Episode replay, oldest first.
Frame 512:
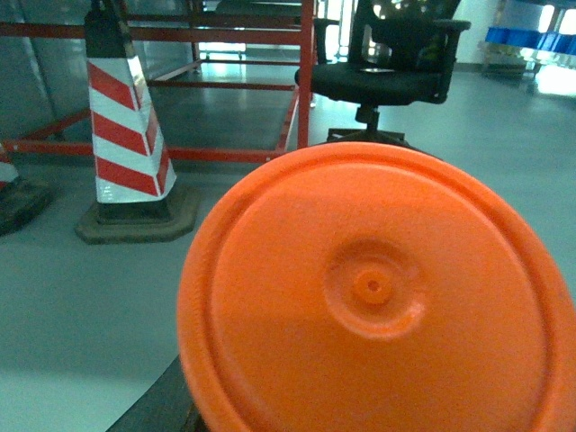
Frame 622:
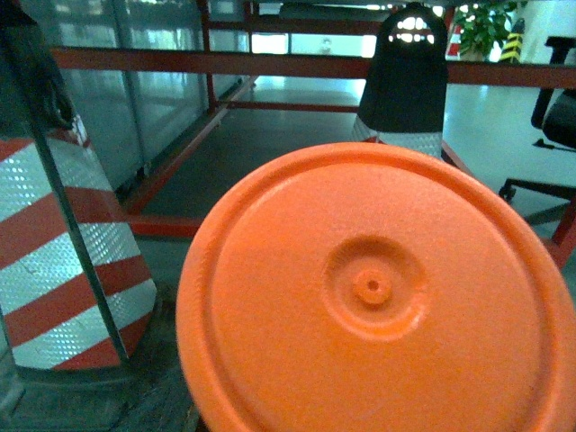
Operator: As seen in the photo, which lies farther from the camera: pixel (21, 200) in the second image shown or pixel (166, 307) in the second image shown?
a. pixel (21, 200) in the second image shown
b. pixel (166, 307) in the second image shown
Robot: b
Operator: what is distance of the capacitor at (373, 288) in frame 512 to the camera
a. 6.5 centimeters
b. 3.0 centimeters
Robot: a
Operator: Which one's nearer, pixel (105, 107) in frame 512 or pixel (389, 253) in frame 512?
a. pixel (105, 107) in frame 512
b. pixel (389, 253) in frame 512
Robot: b
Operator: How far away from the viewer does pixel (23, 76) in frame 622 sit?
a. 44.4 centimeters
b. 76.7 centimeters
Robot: a
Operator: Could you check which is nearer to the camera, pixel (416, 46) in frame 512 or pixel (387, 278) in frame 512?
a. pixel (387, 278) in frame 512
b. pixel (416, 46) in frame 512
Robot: a
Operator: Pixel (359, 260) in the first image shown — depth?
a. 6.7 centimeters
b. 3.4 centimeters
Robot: a
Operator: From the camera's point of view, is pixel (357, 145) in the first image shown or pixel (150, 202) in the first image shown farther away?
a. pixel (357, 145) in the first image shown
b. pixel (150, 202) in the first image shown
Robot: b
